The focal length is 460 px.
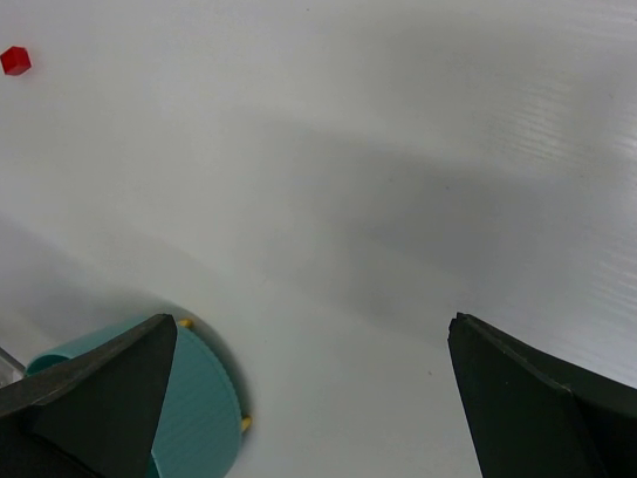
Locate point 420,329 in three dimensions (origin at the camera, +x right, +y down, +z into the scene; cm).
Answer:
(5.9, 5.2, 26.4)

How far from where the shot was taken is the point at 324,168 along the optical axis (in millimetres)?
273

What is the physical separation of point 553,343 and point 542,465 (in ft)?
0.527

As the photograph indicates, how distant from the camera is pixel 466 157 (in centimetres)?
23.2

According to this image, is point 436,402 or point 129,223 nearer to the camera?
point 436,402

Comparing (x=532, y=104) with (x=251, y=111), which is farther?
(x=251, y=111)

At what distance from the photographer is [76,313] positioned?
43.7 cm

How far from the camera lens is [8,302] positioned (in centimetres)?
49.9

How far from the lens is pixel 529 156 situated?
21.8 centimetres

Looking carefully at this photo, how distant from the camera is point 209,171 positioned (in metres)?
0.317

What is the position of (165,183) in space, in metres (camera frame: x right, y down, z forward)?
(-0.112, -0.041, 0.340)

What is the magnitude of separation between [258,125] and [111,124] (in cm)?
13.9

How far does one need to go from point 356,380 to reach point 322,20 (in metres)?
0.215

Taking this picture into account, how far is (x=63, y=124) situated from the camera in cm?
38.4

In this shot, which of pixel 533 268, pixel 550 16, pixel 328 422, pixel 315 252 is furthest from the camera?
pixel 328 422

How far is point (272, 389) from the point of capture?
33.1 centimetres

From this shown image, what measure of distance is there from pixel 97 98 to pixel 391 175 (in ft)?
0.805

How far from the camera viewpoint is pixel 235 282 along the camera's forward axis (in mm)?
327

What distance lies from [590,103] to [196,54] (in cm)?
23.1

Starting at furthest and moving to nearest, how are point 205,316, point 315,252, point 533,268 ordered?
point 205,316
point 315,252
point 533,268

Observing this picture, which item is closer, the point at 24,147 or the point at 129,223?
the point at 129,223

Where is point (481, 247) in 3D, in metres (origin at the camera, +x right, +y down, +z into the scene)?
(0.084, 0.005, 0.237)

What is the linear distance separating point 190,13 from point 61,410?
28.0 cm
